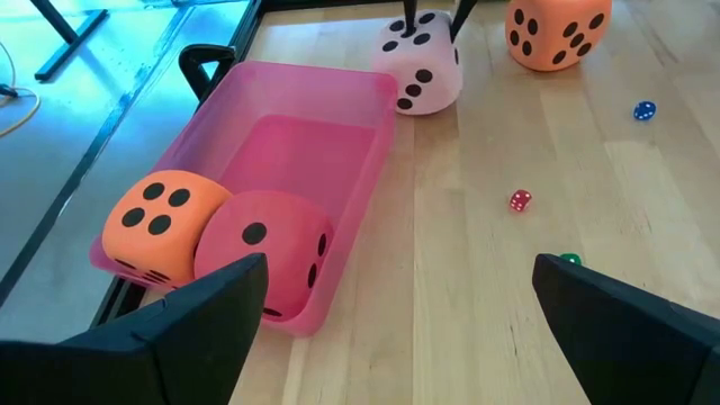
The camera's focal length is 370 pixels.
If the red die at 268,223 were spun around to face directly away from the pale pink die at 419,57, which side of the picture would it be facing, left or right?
left
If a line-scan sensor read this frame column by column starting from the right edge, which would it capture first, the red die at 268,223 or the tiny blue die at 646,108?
the tiny blue die
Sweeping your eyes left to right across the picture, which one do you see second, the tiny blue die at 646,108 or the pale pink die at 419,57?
the tiny blue die
